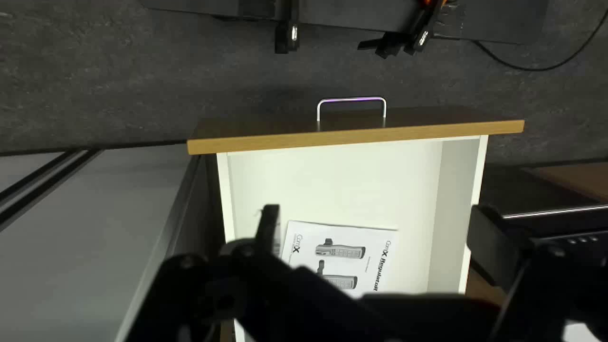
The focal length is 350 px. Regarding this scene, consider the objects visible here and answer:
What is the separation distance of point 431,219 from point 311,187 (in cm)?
24.7

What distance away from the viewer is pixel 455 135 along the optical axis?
0.48 m

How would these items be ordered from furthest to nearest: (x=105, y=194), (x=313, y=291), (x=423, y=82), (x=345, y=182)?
(x=423, y=82)
(x=105, y=194)
(x=345, y=182)
(x=313, y=291)

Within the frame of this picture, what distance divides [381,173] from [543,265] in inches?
20.30

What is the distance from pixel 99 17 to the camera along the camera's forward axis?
3.632 ft

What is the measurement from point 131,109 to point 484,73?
134.7 cm

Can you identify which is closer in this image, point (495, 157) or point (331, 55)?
point (331, 55)

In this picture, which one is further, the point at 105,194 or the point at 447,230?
the point at 105,194

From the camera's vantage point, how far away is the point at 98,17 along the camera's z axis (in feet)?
3.63

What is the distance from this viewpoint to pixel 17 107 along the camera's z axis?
45.09 inches

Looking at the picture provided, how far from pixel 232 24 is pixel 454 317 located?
1.25 metres

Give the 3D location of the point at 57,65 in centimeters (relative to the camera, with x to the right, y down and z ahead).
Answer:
(-80.1, -34.5, 112.8)

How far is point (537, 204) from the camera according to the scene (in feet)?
3.16

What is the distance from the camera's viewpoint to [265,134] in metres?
0.44

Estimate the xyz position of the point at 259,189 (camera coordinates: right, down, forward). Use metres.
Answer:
(-0.077, 0.029, 0.583)

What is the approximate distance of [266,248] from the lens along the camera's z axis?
0.397ft

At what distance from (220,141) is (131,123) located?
37.70 inches

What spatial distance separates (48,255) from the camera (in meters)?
0.54

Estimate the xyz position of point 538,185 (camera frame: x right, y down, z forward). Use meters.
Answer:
(0.772, 0.047, 1.151)

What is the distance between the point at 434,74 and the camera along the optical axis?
136.1 centimetres

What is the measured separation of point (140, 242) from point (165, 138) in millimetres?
779

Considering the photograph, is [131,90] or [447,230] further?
[131,90]

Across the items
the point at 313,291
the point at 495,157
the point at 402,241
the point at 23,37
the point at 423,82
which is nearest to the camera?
the point at 313,291
